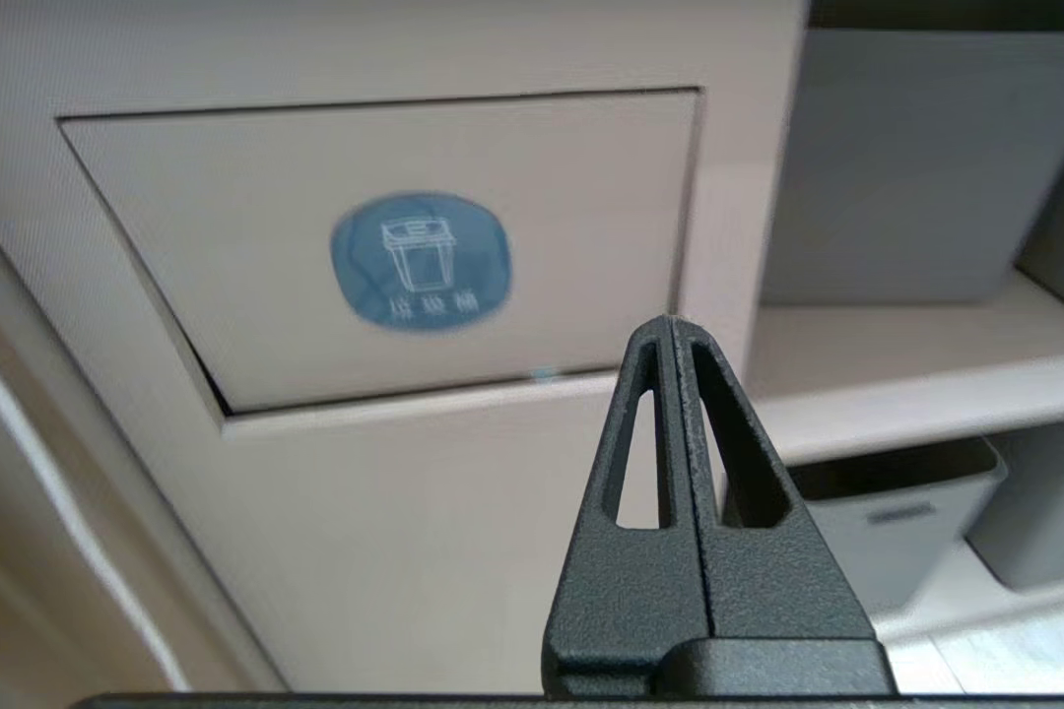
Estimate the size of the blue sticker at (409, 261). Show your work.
Real size ≈ 9.9 cm
Opposite edges: (333, 261), (509, 261)
Size in the image = 509 - 333 = 176 px
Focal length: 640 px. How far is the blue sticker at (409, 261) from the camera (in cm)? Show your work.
Distance = focal length × real size / size in the image = 640 × 9.9 / 176 = 36.0 cm
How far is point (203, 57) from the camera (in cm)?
27.8
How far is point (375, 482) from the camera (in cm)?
46.0
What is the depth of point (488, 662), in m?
0.649
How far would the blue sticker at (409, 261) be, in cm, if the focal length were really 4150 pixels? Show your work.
Distance = focal length × real size / size in the image = 4150 × 9.9 / 176 = 233.4 cm
